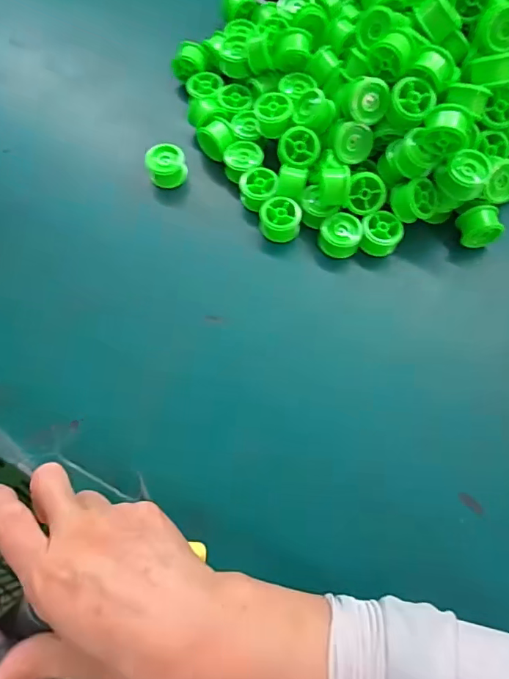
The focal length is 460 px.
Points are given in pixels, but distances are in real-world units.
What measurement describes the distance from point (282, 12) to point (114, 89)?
183 millimetres

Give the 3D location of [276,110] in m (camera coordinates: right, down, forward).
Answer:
(0.019, -0.199, 0.400)

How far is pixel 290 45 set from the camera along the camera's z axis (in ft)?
1.33

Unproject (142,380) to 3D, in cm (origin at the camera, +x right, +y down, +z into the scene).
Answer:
(-9.1, 3.3, 37.3)

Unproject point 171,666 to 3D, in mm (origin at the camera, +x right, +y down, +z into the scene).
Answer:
(-39, 156, 220)

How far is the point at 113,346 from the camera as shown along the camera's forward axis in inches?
14.83

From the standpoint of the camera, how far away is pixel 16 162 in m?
0.45

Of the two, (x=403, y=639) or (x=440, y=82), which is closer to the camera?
(x=403, y=639)

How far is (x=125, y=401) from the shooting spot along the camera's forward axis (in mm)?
366

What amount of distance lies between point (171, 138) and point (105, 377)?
0.25 metres

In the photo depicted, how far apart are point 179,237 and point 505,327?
29.2 centimetres

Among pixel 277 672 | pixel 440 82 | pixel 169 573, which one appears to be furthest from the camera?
pixel 440 82

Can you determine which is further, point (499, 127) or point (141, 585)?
point (499, 127)

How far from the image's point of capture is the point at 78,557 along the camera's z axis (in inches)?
9.28

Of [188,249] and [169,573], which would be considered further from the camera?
[188,249]

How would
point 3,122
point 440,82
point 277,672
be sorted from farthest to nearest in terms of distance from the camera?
point 3,122
point 440,82
point 277,672

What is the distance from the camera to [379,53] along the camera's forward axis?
36.3cm

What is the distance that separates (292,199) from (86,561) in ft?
1.01

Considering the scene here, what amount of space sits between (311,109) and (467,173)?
0.463 ft

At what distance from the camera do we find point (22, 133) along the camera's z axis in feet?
1.51

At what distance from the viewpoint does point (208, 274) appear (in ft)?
1.32

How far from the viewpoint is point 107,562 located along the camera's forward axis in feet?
0.78

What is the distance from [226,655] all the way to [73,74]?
1.742ft
